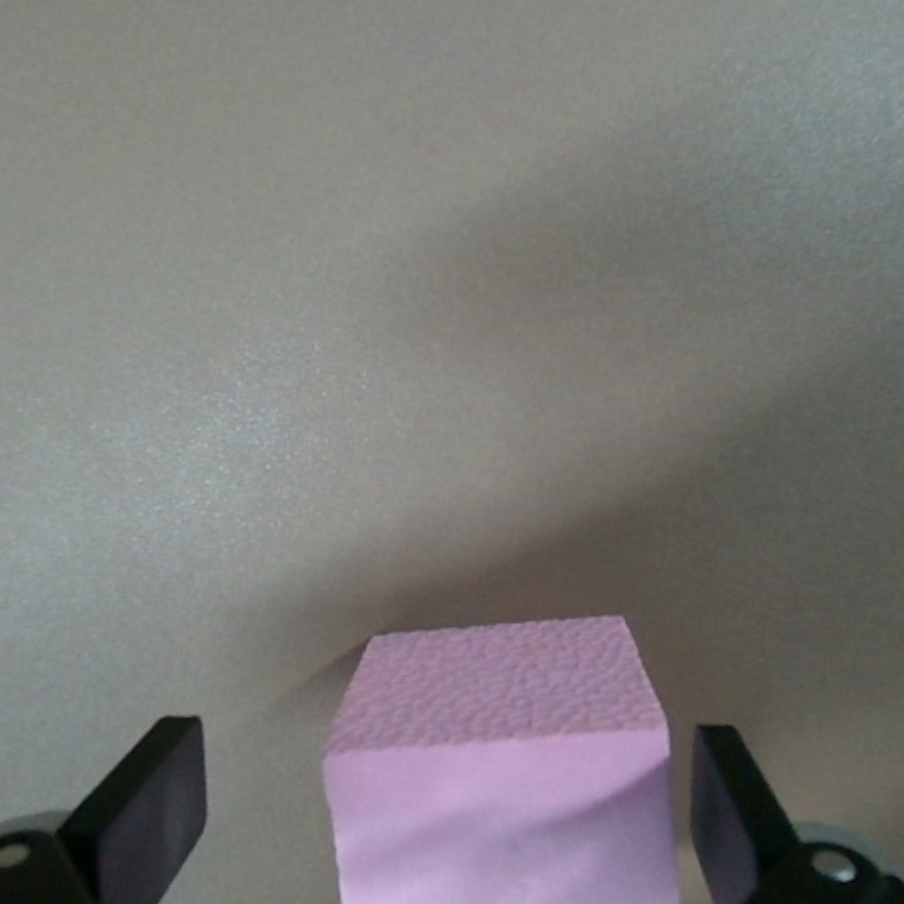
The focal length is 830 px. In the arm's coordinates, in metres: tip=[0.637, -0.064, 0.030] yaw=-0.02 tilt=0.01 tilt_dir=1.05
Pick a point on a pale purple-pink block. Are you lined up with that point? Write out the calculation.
Pale purple-pink block: pixel (498, 776)
Where the gripper would land: (449, 766)
Gap right in the image ≈ 0.010 m
Gap up in the image ≈ 0.012 m
Image right, in the arm's axes = (cos(yaw), sin(yaw)) = (cos(-0.02), sin(-0.02)) = (1.000, -0.020)
Image up, in the arm's axes = (-sin(yaw), cos(yaw)) = (0.020, 1.000)
Move = gap right × image right + gap up × image up = 0.010 × (1.000, -0.020) + 0.012 × (0.020, 1.000) = (0.010, 0.012) m
Goal = tip + move = (0.637, -0.064) + (0.010, 0.012) = (0.647, -0.052) m
Distance to move = √(0.010² + 0.012²) = 0.016 m
Lined up (within 0.02 m)? 0.016 < 0.02, so yes
